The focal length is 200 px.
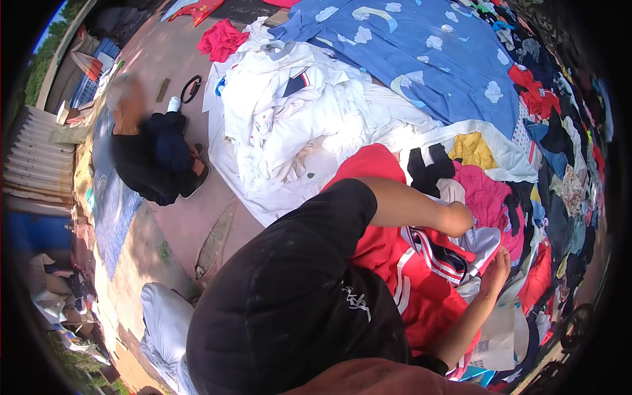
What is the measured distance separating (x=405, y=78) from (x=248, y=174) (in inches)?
37.26

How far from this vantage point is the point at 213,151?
1.134 metres

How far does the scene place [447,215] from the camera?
372 millimetres

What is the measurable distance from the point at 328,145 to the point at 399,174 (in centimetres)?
57.1

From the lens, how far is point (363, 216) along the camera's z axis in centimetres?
30.8

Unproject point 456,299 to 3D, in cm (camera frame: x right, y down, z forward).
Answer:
(44.7, 34.6, 43.1)

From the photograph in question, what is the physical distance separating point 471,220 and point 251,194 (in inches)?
37.72

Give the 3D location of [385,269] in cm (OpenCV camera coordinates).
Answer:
(19.0, 21.2, 47.1)

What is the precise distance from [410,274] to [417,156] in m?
0.534

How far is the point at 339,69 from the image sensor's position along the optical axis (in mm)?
843

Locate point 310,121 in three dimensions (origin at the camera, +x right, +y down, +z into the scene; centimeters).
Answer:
(-0.8, -28.5, 84.3)

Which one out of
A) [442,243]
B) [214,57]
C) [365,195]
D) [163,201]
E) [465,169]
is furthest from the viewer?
[214,57]

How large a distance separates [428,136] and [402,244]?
21.38 inches

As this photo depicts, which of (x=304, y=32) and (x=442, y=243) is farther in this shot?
(x=304, y=32)

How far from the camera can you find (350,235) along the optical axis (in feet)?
0.868

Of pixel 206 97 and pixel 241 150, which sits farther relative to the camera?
pixel 206 97

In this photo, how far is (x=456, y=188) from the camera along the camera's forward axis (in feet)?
2.322

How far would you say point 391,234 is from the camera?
1.457ft

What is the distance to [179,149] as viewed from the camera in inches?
37.14

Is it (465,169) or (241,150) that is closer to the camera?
(465,169)

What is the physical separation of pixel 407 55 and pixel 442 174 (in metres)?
0.706

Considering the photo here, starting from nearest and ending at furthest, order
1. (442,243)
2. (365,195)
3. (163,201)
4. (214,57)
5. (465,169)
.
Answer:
(365,195) → (442,243) → (465,169) → (163,201) → (214,57)

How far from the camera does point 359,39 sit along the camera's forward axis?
95.0 cm
